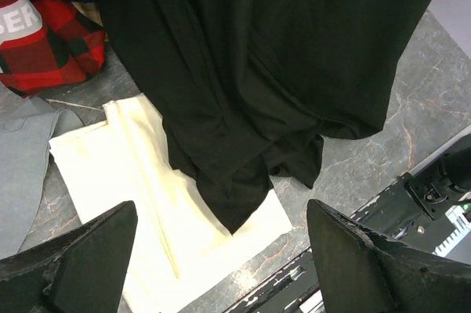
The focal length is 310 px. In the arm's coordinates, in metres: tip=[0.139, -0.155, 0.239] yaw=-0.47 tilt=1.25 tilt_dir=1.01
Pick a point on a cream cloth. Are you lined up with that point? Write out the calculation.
Cream cloth: pixel (111, 160)
Spot straight below the gripper: (174, 250)
Error right in the image: about -0.078 m
Error up in the image: about 0.101 m
Image right, in the arm's axes = (cos(yaw), sin(yaw)) = (cos(-0.47), sin(-0.47)) = (0.892, -0.453)
Image up, in the arm's axes = (-sin(yaw), cos(yaw)) = (0.453, 0.892)
Move = error right * image right + error up * image up = -0.078 * (0.892, -0.453) + 0.101 * (0.453, 0.892) = (-0.024, 0.125) m
New position = tip + move = (0.139, -0.155) + (-0.024, 0.125) = (0.115, -0.030) m
Length of the move = sqrt((-0.024)^2 + 0.125^2) = 0.127 m
Lined up (within 0.02 m)? 0.127 >= 0.02, so no
